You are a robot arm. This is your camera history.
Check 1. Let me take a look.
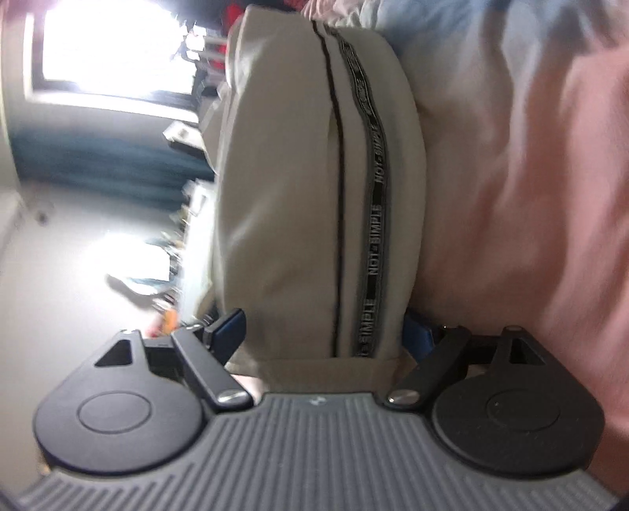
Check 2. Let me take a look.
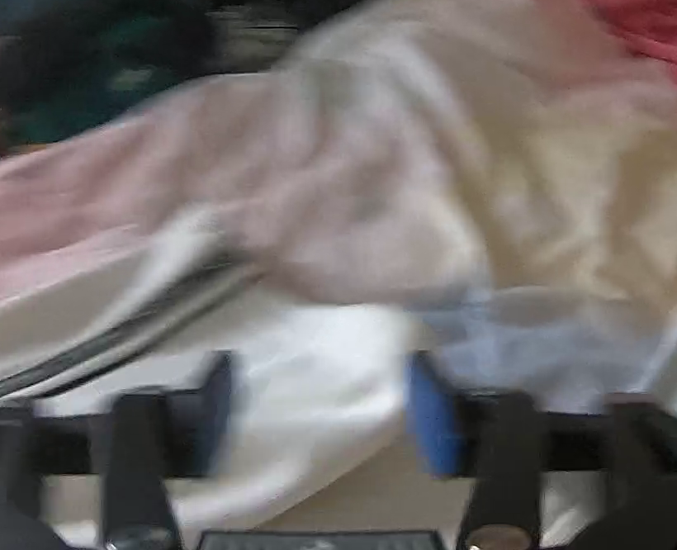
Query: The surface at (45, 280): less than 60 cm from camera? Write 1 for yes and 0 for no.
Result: 1
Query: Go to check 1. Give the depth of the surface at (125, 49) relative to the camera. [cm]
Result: roughly 117.1 cm
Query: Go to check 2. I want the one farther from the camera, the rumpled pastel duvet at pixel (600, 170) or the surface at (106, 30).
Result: the surface at (106, 30)
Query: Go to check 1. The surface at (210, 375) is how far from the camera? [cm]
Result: roughly 6.5 cm
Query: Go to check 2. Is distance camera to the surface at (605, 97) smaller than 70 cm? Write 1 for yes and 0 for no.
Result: 1
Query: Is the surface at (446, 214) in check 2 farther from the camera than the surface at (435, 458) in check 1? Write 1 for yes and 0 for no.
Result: 1
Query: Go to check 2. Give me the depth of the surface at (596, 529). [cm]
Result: roughly 5.7 cm
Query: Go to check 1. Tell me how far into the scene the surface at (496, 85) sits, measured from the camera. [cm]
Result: roughly 11.8 cm
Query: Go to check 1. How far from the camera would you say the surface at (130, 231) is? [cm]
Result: roughly 184.3 cm
